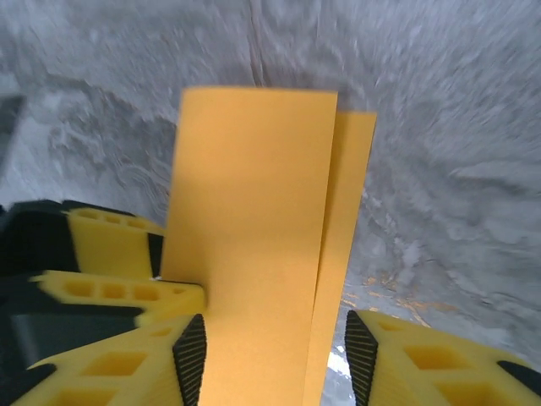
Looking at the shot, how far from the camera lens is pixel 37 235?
0.519ft

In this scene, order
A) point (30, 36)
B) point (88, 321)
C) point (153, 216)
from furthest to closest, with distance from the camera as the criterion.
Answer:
1. point (30, 36)
2. point (153, 216)
3. point (88, 321)

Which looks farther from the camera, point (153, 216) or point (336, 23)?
point (153, 216)

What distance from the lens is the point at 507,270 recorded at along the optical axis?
0.107 meters

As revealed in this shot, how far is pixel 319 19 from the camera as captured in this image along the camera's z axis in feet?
0.486

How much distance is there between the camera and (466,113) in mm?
114

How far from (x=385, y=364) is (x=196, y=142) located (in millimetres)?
122

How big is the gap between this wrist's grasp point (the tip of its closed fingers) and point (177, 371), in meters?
0.029

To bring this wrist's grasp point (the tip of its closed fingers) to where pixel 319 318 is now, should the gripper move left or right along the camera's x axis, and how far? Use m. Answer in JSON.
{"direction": "right", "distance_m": 0.020}

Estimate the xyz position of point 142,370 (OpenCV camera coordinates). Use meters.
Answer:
(-0.025, 0.032, 0.062)

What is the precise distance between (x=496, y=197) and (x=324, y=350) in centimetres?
9.0

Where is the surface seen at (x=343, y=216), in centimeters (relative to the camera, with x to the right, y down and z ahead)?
(3.0, 0.6, 13.7)

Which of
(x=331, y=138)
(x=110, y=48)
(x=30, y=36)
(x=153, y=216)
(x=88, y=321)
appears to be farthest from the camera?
(x=30, y=36)

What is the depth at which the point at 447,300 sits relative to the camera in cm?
11.6

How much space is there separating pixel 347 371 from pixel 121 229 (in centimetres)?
12.9

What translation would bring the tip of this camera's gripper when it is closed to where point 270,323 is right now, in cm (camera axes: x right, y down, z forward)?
(-0.2, 1.8, 5.3)

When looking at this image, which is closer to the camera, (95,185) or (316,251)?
(316,251)

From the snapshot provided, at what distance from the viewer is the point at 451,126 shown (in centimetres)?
11.7

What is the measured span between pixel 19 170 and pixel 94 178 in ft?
0.511

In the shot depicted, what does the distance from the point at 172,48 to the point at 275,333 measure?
0.178m

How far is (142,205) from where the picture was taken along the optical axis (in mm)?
220

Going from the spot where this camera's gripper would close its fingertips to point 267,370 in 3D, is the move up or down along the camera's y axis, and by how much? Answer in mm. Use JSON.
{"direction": "down", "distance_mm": 40}

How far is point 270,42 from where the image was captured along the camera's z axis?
0.163 metres

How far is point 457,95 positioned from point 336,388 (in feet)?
0.411

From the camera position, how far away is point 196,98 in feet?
0.508

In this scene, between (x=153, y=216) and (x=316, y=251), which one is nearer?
(x=316, y=251)

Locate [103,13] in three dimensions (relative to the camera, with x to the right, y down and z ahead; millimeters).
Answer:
(-131, -148, 255)
